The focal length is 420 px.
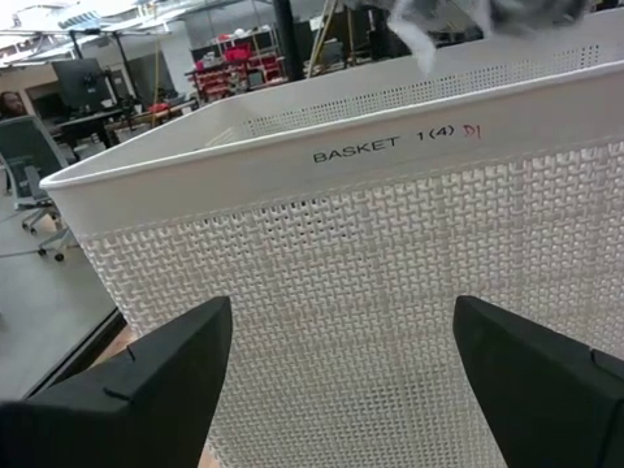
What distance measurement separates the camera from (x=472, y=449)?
0.663 ft

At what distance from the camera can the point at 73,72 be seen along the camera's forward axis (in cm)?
417.1

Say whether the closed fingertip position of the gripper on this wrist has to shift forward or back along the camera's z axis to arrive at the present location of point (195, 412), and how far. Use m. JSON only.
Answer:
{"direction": "back", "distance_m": 0.028}

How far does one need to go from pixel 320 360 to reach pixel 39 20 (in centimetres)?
642.5

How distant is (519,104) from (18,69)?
6428mm

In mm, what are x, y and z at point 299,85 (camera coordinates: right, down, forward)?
(-12, -145, 412)

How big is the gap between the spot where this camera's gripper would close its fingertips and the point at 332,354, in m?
0.08

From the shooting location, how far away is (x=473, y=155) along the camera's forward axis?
14.2 cm

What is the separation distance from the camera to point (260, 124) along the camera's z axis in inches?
16.81

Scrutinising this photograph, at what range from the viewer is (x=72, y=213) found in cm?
16.0

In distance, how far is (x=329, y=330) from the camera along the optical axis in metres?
0.18

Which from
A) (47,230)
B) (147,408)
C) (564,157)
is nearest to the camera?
(147,408)

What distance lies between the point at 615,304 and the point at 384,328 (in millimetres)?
90

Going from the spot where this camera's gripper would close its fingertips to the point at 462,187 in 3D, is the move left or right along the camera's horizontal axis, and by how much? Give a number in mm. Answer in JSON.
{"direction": "right", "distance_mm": 43}

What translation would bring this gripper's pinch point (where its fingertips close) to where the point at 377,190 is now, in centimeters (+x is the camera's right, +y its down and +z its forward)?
(1.4, -3.5, 3.9)

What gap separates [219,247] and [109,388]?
105 millimetres

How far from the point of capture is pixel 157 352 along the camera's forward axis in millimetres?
72

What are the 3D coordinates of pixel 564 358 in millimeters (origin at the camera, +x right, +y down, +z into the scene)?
(42, 21, 70)

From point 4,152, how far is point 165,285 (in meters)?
3.57

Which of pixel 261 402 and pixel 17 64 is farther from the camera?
pixel 17 64

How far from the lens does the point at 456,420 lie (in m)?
0.19

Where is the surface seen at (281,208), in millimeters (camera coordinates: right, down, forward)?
(-11, -9, 154)

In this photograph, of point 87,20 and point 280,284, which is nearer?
point 280,284

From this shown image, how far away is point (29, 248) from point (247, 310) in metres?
4.37

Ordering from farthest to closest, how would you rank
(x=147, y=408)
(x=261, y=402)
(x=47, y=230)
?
(x=47, y=230) > (x=261, y=402) > (x=147, y=408)

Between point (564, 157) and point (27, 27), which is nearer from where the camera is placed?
point (564, 157)

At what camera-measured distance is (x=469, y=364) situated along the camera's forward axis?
0.10 meters
